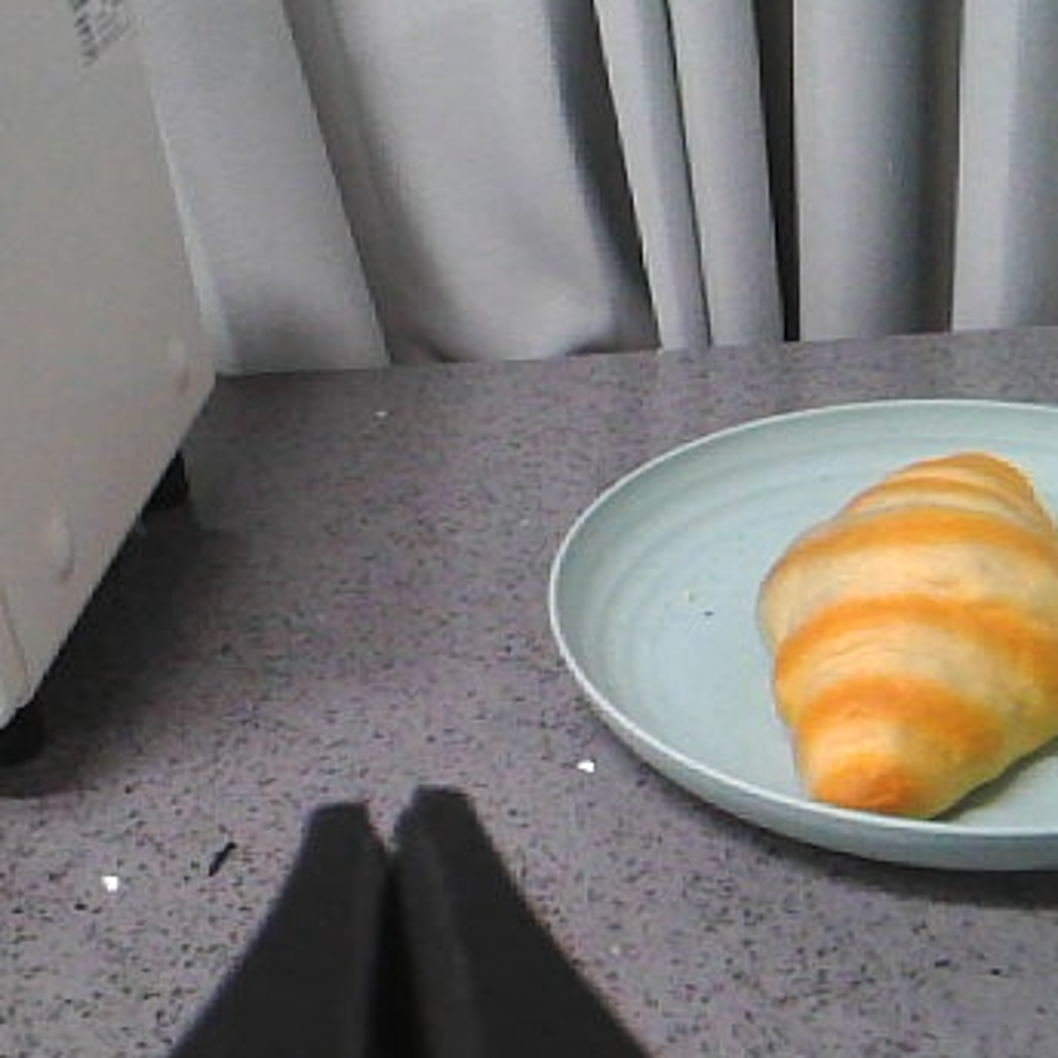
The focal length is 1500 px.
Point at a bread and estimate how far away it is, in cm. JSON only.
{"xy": [936, 625], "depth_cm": 34.5}
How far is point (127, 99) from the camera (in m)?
0.481
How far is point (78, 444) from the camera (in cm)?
43.1
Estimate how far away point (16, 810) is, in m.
0.406
